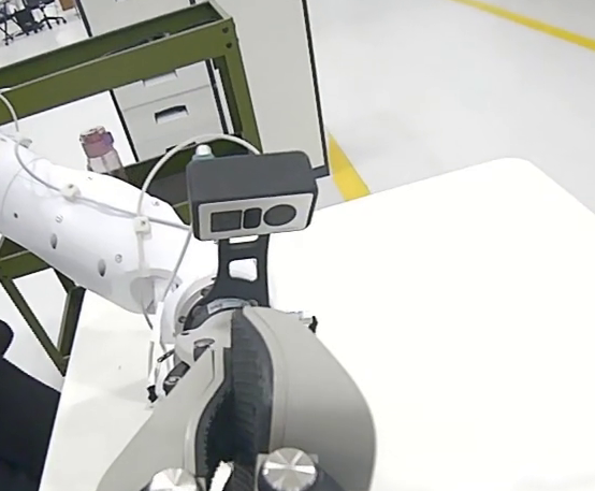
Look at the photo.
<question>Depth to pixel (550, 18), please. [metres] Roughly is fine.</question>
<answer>3.3 metres</answer>
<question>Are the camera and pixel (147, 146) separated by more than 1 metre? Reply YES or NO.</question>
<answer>YES</answer>
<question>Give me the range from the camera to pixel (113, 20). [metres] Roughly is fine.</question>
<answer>1.9 metres</answer>
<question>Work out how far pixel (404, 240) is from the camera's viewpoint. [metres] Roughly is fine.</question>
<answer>0.6 metres</answer>
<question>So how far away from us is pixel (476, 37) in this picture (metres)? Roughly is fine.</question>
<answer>3.2 metres</answer>
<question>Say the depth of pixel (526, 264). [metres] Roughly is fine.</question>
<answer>0.5 metres</answer>
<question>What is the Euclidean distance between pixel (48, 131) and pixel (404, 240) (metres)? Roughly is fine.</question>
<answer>3.2 metres</answer>
